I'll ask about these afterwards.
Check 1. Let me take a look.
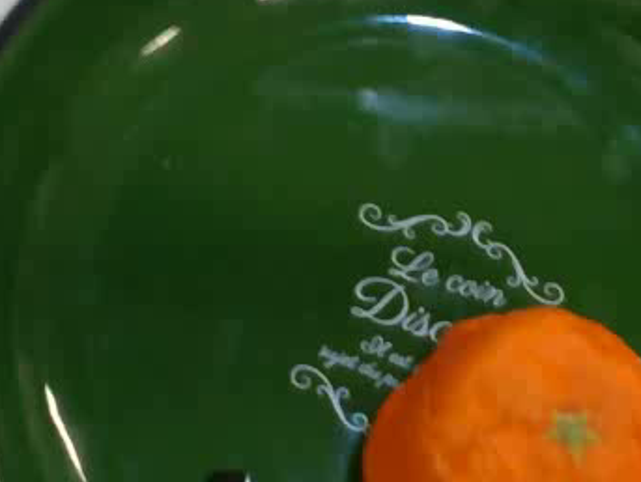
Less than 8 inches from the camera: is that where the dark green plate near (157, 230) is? no
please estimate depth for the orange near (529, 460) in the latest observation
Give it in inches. 8.5 inches
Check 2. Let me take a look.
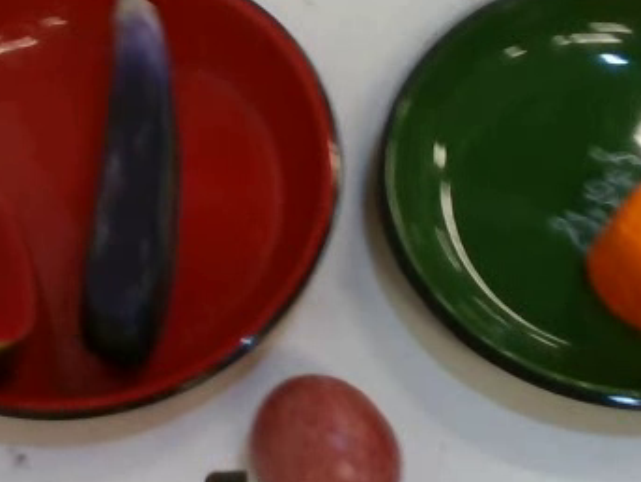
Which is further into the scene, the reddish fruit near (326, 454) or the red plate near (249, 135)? the red plate
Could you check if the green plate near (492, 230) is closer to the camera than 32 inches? yes
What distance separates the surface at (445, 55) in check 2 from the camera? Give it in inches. 21.7 inches
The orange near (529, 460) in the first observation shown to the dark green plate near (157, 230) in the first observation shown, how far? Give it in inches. 4.1 inches
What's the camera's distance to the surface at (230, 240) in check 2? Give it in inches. 21.1 inches
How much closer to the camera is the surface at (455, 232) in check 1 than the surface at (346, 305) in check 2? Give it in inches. 9.7 inches
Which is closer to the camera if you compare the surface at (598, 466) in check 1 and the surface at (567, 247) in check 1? the surface at (598, 466) in check 1
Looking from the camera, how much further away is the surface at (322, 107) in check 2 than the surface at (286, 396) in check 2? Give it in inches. 3.3 inches
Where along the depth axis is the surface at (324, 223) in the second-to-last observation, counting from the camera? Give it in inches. 10.8 inches
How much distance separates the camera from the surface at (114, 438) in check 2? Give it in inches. 19.5 inches
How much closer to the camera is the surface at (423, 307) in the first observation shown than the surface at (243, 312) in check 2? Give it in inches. 9.4 inches
